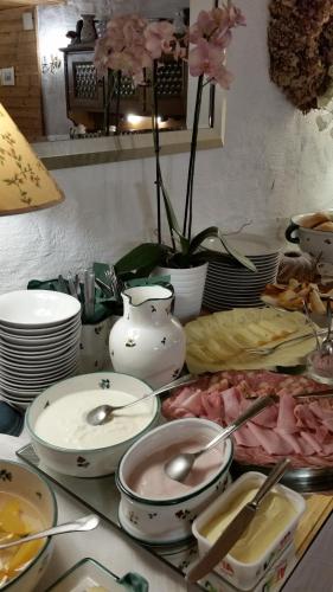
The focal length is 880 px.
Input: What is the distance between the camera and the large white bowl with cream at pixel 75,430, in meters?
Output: 1.36
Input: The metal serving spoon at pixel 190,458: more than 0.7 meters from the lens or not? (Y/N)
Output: Y
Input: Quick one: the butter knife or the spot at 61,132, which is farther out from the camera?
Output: spot at 61,132
